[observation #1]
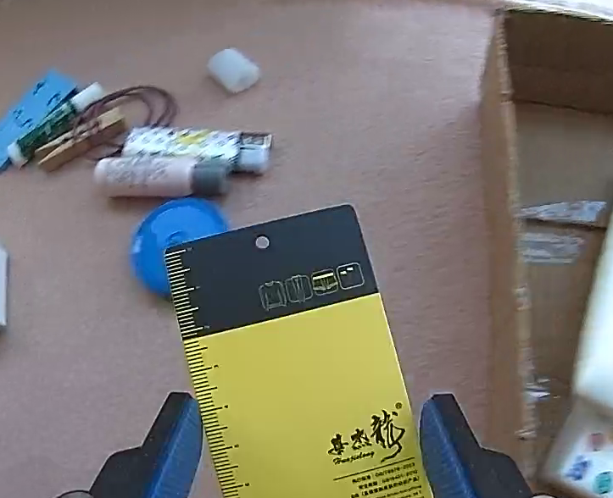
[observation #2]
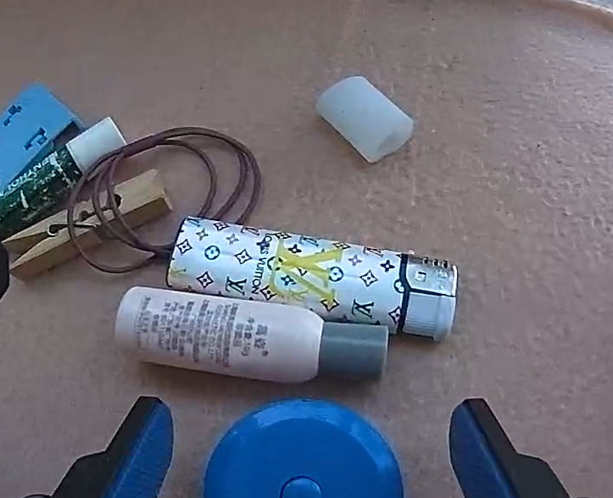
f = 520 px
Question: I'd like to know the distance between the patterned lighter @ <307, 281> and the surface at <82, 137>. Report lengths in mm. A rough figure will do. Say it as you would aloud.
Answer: ninety-four millimetres

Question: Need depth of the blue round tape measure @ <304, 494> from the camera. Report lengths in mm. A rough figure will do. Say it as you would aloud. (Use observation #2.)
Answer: one hundred fifteen millimetres

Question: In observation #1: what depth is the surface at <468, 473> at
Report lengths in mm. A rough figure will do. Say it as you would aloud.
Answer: eighty-two millimetres

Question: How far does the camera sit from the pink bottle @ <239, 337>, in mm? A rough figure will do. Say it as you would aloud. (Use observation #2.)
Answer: one hundred twenty-nine millimetres

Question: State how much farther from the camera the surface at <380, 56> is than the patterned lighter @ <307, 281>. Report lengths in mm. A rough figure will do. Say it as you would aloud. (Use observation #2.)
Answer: fifty millimetres

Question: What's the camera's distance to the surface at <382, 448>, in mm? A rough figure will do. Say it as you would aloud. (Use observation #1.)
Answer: one hundred seventeen millimetres

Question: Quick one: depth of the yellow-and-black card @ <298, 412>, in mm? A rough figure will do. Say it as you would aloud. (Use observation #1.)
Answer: one hundred nineteen millimetres

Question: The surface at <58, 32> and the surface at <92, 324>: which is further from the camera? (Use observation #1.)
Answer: the surface at <58, 32>

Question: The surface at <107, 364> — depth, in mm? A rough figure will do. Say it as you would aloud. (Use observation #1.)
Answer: two hundred thirty-three millimetres

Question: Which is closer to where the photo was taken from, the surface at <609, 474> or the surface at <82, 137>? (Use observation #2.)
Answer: the surface at <609, 474>

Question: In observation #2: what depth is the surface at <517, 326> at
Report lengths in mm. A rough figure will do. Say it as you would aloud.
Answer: one hundred forty-three millimetres

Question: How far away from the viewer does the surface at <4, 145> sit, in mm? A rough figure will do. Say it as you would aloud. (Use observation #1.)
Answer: three hundred millimetres

